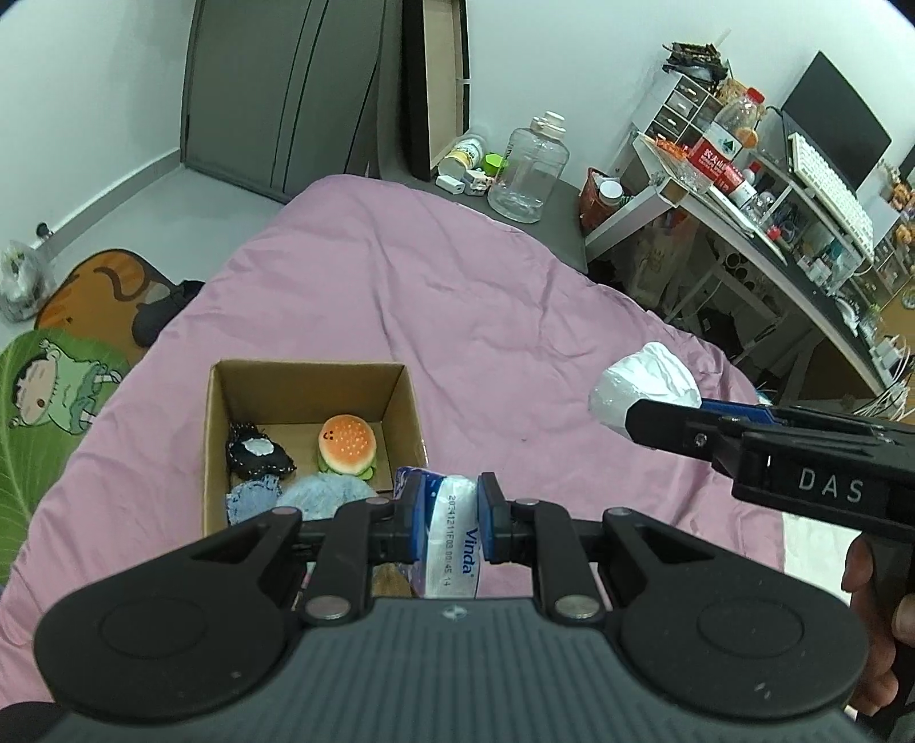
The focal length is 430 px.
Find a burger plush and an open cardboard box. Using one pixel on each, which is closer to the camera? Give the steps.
Burger plush: at (347, 444), depth ≈ 33.8 cm
Open cardboard box: at (220, 423), depth ≈ 28.8 cm
Compare the depths: 28.8 < 33.8
Answer: open cardboard box
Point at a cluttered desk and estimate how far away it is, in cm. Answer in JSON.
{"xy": [801, 240], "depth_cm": 77.7}
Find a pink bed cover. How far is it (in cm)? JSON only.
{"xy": [457, 319], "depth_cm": 51.5}
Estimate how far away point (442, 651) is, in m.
0.051
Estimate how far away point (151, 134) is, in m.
0.989
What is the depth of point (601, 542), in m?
0.091
